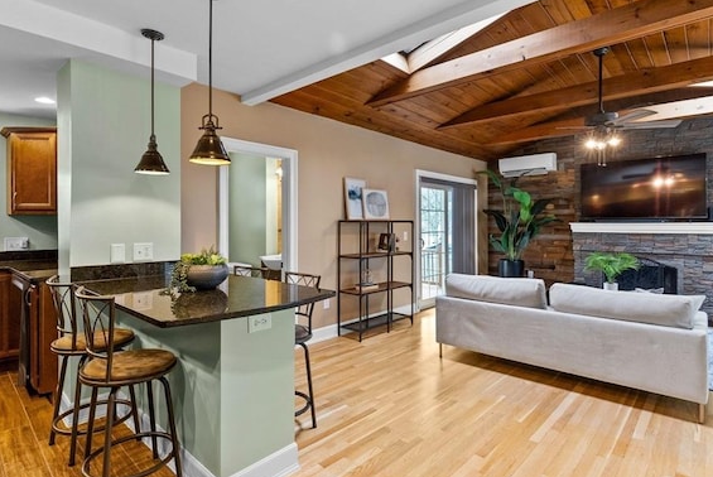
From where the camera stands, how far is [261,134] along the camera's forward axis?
13.0ft

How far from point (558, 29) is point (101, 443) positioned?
414 centimetres

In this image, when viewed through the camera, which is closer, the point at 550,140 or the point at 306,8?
the point at 306,8

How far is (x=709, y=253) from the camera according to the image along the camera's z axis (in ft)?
16.9

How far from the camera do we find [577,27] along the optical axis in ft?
9.76

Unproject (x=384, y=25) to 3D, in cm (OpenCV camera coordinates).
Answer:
(18, -132, 253)

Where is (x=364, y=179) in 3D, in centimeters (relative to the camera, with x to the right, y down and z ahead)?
(10, -71, 496)

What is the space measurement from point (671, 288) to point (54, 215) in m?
7.31

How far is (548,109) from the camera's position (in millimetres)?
4509

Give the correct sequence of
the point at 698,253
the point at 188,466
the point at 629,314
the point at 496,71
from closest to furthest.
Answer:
1. the point at 188,466
2. the point at 629,314
3. the point at 496,71
4. the point at 698,253

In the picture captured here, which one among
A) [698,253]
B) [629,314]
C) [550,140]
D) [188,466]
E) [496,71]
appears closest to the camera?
[188,466]

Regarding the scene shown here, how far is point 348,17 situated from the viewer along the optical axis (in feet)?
7.97

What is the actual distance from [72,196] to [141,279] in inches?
26.3

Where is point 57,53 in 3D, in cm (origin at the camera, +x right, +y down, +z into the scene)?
(-182, -113, 257)

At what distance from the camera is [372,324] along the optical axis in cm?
477

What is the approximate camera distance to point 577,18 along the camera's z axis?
341 cm

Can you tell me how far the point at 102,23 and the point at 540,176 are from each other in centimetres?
640

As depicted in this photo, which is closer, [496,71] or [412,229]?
[496,71]

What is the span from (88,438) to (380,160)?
13.2 feet

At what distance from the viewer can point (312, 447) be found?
238 cm

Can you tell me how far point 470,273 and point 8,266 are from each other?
5.93 meters

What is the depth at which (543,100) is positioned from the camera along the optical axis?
452cm

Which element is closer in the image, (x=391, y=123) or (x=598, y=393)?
(x=598, y=393)
